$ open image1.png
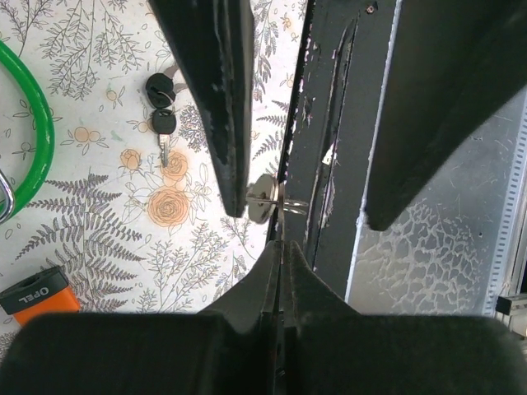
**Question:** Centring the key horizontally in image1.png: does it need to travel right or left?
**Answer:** right

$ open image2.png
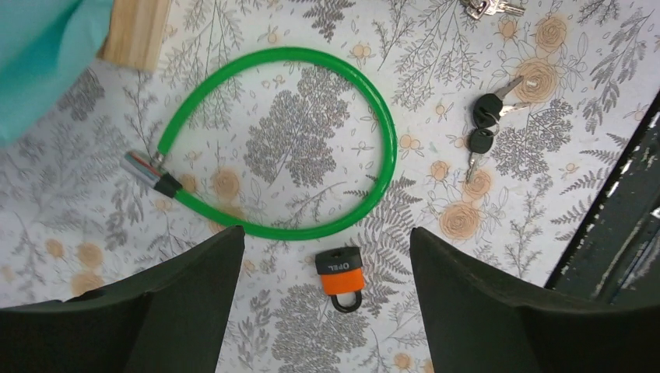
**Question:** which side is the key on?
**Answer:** right

